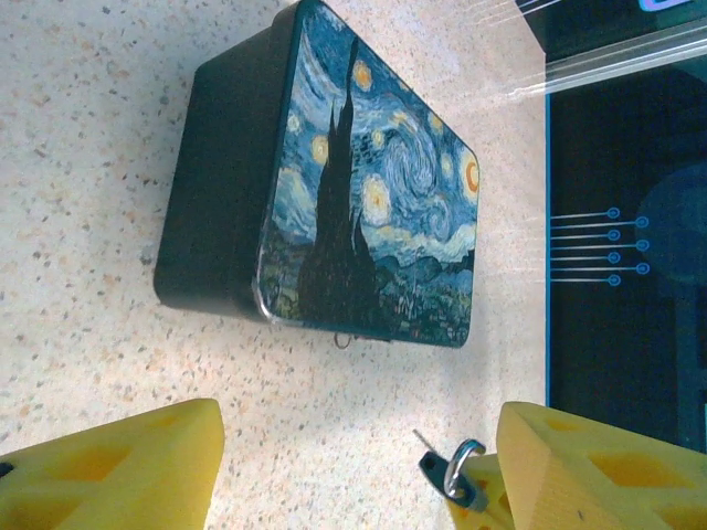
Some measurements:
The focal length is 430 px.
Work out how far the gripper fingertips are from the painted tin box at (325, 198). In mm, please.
98 millimeters from the fingertips.
